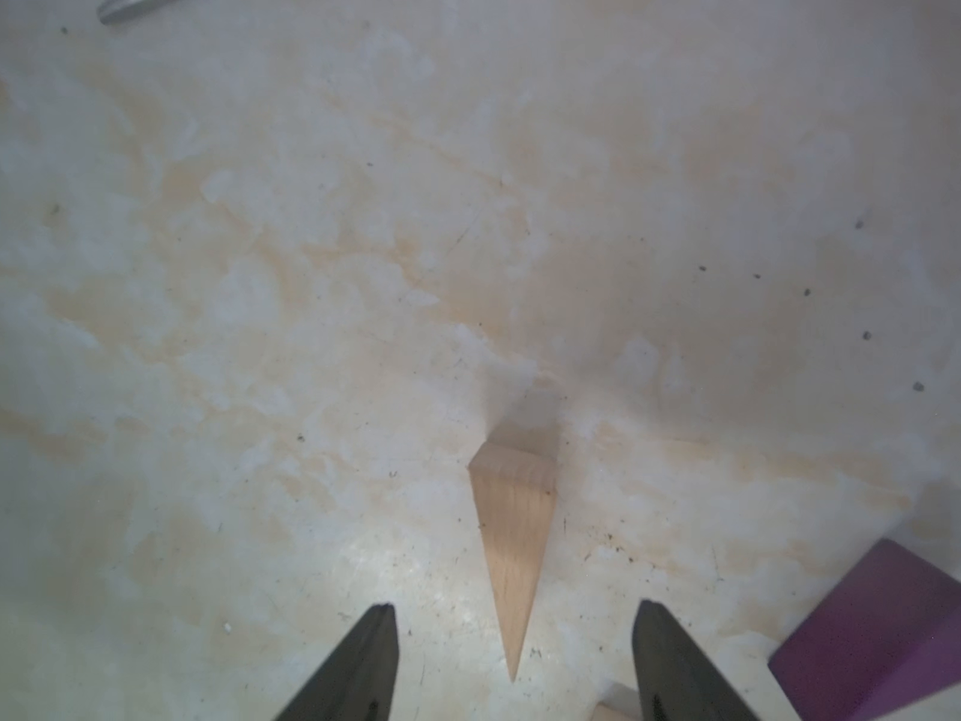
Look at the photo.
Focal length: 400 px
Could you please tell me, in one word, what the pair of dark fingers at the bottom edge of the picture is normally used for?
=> Gripping
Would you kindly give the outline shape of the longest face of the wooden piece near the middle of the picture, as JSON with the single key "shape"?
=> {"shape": "triangle"}
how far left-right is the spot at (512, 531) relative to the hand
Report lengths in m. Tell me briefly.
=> About 0.003 m to the left.
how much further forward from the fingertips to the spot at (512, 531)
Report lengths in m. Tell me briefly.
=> About 0.028 m along the axis.
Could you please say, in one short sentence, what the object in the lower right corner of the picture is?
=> It is a purple block.
